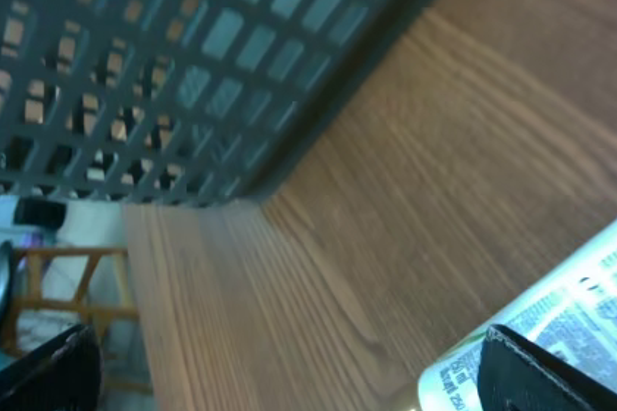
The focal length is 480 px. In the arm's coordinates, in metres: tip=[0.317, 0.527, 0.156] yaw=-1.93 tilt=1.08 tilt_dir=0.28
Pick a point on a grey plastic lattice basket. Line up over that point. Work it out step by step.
Grey plastic lattice basket: at (143, 62)
Where the gripper would land: (583, 353)
Offset right in the image: about -0.129 m
Offset up in the image: about 0.138 m
Image right, in the arm's axes = (cos(yaw), sin(yaw)) = (cos(-1.93), sin(-1.93)) = (-0.352, -0.936)
Image up, in the arm's axes = (-sin(yaw), cos(yaw)) = (0.936, -0.352)
Move = offset right * image right + offset up * image up = -0.129 * (-0.352, -0.936) + 0.138 * (0.936, -0.352) = (0.175, 0.072) m
Goal = tip + move = (0.317, 0.527) + (0.175, 0.072) = (0.492, 0.599) m
Length of the move = sqrt(0.175^2 + 0.072^2) = 0.189 m
Lined up to begin with (within 0.02 m)? 0.189 >= 0.02, so no
